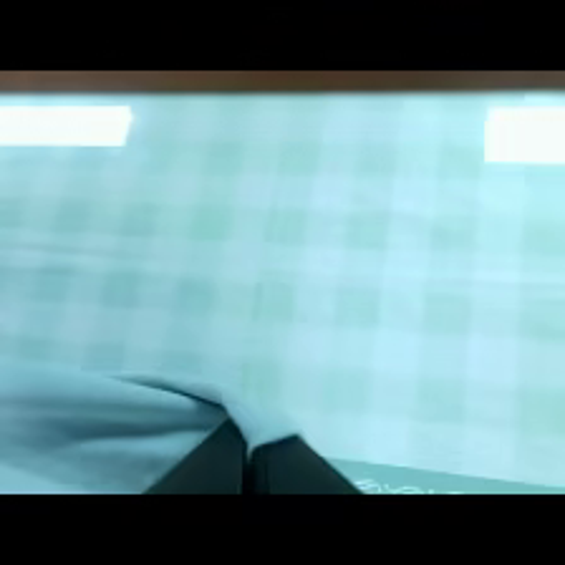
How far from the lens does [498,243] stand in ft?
1.725

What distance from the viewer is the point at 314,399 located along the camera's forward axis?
1.692ft

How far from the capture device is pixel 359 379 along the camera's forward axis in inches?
20.19

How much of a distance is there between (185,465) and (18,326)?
0.496 meters

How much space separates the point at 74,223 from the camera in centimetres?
62.1

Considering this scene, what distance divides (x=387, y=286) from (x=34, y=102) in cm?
46.2

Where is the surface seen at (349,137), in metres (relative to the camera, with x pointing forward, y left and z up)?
(0.586, -0.105, 0.179)

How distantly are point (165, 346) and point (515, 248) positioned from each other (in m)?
0.335

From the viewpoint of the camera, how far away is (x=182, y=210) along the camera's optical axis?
60.1cm

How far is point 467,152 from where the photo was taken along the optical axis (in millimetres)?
556

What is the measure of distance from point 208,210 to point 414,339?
243 mm

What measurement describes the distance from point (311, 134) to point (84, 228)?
25.8 cm

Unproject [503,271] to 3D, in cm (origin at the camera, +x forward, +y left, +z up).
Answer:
(51.8, -23.1, 3.8)

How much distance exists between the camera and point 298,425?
1.680 ft

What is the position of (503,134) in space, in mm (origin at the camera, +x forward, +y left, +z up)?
(555, -246, 171)

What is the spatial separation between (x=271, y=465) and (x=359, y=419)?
0.365 meters

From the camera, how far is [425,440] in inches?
19.12

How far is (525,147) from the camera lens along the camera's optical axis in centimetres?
54.7
